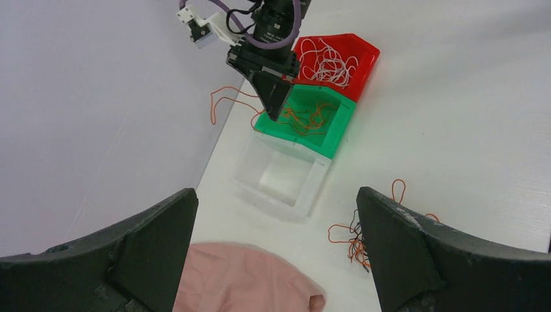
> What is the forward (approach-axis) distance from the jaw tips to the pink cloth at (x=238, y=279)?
It's 7.6 cm.
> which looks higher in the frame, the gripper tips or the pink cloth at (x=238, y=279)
The gripper tips are higher in the frame.
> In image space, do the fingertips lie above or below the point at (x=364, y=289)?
In the image, the fingertips are above the point at (x=364, y=289).
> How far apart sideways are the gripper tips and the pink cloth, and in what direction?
My estimate is 7.7 cm to the left.
